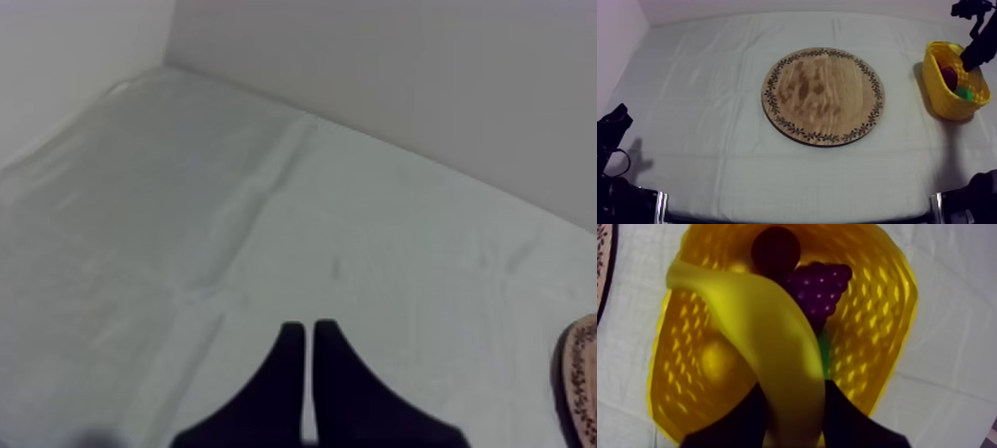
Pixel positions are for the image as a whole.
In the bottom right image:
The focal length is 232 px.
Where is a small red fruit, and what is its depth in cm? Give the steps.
Location: (775, 248)
Edge pixels: (751, 257), (800, 244)
Size in the image = sqrt((800 - 751)^2 + (257 - 244)^2) = 51 px
Actual size ≈ 4.3 cm
Depth = focal length * actual size / size in the image = 232 * 4.3 / 51 = 19.6 cm
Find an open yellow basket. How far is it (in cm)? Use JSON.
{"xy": [882, 313], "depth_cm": 20.0}
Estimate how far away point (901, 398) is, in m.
0.31
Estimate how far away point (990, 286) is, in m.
0.30
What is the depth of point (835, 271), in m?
0.20
